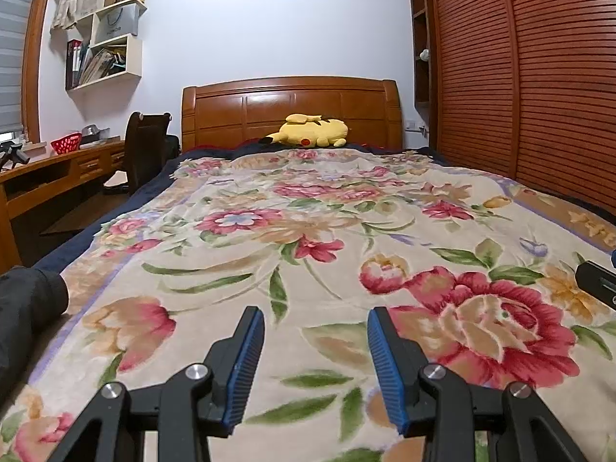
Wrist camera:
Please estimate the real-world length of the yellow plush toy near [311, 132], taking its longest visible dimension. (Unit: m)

0.413 m

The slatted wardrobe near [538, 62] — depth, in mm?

732 mm

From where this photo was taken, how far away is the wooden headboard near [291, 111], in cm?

178.4 cm

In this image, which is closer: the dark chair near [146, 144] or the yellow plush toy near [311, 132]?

the dark chair

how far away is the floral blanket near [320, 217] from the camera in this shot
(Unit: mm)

710 mm

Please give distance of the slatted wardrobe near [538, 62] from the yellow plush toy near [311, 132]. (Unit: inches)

49.3 in

